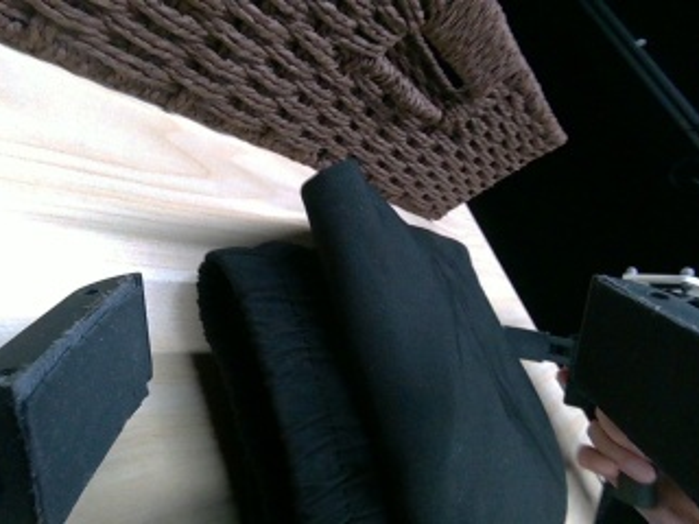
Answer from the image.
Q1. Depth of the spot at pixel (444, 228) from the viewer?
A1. 17.9 in

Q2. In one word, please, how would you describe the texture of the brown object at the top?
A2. Woven

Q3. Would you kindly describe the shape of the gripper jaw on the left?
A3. Blocky, with flat faces

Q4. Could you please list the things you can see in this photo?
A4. There is a brown woven basket, a folded black cloth, a light wooden surface, two dark gripper jaws and part of a hand.

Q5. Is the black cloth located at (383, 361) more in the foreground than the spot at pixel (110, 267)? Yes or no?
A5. yes

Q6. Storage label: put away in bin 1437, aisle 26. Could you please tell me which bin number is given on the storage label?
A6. Bin 1437

